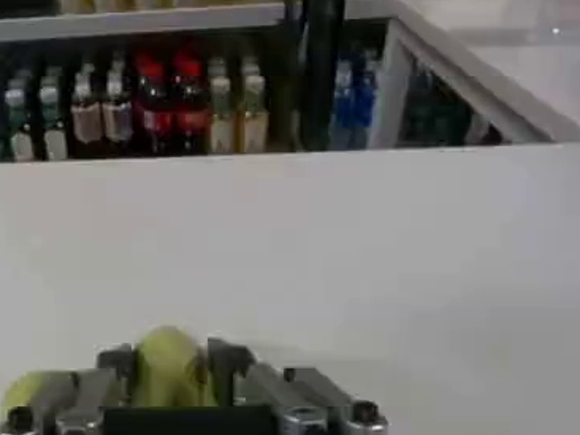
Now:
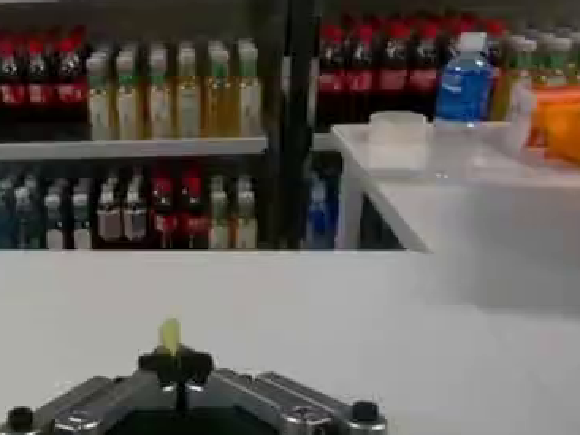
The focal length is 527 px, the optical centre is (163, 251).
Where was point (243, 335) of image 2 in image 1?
[352, 304]
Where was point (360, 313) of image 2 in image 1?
[542, 252]
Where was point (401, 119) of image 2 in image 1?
out of view
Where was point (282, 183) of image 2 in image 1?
[304, 63]
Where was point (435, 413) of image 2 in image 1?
out of view
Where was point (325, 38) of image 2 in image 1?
out of view
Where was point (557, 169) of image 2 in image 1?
out of view
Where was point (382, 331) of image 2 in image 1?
out of view
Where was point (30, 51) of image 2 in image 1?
out of view
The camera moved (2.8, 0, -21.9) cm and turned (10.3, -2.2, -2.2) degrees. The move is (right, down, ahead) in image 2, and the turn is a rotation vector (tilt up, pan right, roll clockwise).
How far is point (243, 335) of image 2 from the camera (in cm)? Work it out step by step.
Match in image 1: (352, 304)
Lens distortion: small
Without the rotation = (352, 304) rotated by (-10.3, 2.2, 2.2) degrees = (379, 412)
Shift in x = 379 - 243 = 136 px
Pixels from centre = 379 - 163 = 216 px
Depth = (focal length · move right - pixels from centre · move ahead) / shift = (527 · 2.8 - 216 · (-21.9)) / 136 = (1475.6 - (-4730.4)) / 136 = 6206 / 136 = 45.6 cm
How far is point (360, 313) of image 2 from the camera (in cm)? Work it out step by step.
Match in image 1: (542, 252)
Lens distortion: too large to triangulate
Depth ≈ 48.0 cm
